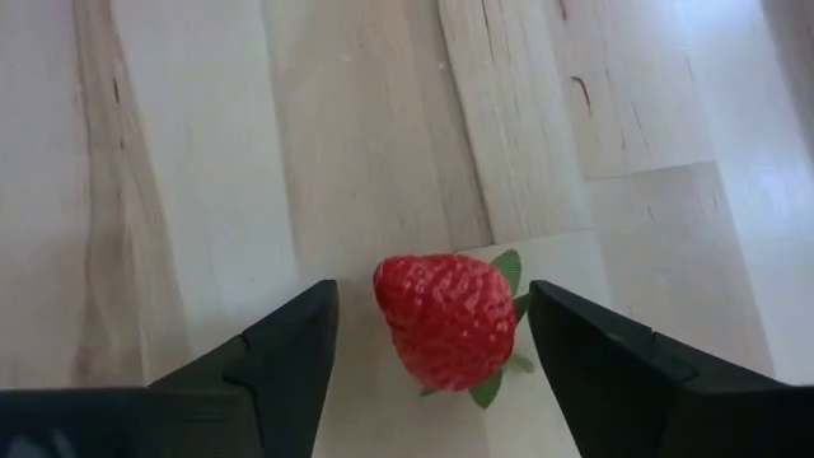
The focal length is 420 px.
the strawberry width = 3.0 centimeters.
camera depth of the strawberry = 9.2 centimeters.
